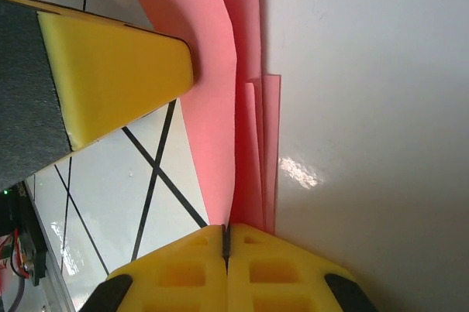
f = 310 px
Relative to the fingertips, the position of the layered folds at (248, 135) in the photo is higher.
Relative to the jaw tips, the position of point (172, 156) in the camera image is higher.
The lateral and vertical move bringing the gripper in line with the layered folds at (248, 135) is 6 mm right and 32 mm up.
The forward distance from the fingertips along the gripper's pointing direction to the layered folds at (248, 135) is 9 mm.
